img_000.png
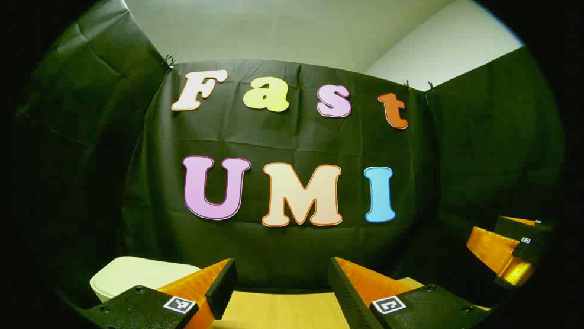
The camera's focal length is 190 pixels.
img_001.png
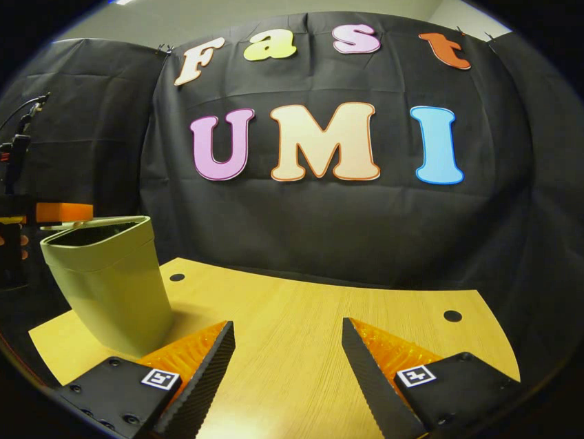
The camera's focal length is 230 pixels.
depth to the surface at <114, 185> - 86.7cm
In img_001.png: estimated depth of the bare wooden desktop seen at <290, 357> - 35.3cm
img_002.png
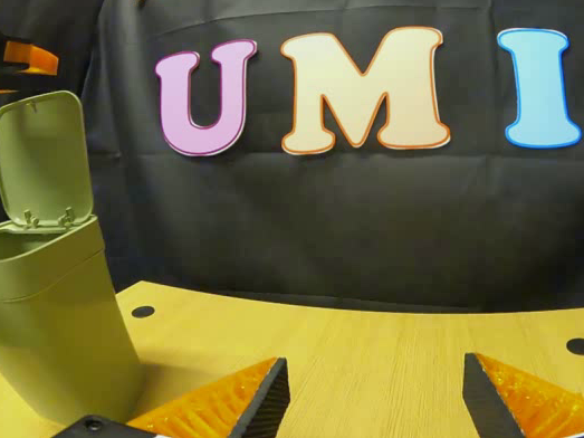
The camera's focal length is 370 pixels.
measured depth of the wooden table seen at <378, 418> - 38.5cm
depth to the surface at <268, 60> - 78.5cm
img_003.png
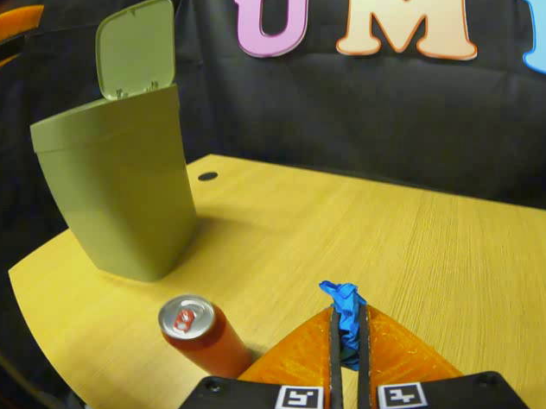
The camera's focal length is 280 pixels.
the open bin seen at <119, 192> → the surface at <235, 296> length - 20.8cm
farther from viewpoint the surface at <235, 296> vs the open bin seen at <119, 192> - the surface at <235, 296>
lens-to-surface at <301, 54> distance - 72.6cm
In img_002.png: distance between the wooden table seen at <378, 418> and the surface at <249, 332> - 32.5cm
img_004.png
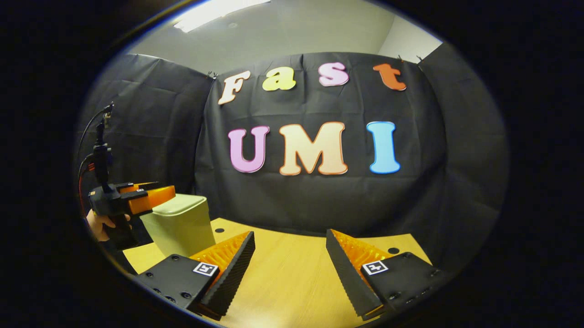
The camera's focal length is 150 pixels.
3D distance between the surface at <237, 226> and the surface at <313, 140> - 71.8cm
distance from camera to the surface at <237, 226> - 84.8cm
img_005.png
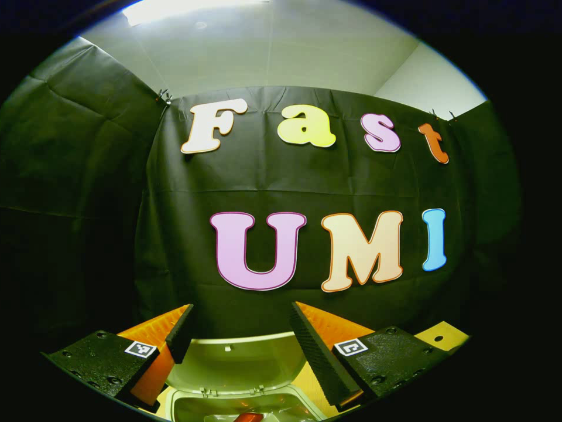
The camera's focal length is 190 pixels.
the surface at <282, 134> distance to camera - 66.2cm
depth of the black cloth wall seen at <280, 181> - 62.1cm
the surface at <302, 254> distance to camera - 59.2cm
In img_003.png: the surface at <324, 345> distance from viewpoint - 10.4cm
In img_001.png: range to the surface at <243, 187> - 81.2cm
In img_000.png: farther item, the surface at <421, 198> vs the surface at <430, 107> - the surface at <430, 107>
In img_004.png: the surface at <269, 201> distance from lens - 85.0cm
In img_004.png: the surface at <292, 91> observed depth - 78.4cm
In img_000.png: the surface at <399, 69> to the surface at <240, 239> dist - 191.1cm
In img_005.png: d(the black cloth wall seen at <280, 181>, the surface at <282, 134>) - 22.6cm
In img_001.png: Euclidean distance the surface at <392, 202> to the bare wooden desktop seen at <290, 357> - 56.4cm
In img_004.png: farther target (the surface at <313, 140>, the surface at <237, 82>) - the surface at <237, 82>
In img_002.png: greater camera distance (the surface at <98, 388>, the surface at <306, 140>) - the surface at <306, 140>
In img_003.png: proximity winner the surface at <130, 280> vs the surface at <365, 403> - the surface at <365, 403>
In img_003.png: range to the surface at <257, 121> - 92.8cm
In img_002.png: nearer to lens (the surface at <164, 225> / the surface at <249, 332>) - the surface at <249, 332>
